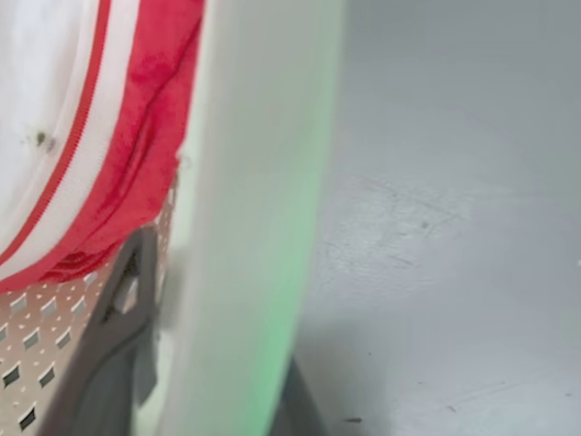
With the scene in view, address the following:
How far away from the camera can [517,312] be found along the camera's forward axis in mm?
275

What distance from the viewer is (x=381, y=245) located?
0.849 feet

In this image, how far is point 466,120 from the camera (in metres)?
0.227

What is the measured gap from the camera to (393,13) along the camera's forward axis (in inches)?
8.16

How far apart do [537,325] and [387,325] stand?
6.6 cm

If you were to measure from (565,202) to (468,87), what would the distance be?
0.064 metres

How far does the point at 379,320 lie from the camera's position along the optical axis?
282 mm

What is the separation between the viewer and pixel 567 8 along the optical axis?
205 millimetres

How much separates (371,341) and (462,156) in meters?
0.106

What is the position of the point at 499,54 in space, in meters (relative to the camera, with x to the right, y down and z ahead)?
(0.073, -0.059, 0.214)

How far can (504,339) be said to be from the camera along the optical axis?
0.939 feet

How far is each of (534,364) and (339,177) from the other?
0.477ft

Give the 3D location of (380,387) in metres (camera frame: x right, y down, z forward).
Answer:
(0.046, 0.089, 0.305)

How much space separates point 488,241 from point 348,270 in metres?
0.059

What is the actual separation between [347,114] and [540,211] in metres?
0.088

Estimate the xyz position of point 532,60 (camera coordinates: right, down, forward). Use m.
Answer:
(0.084, -0.056, 0.214)

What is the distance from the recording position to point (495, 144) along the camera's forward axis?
0.231 m

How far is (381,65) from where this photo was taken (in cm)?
21.7
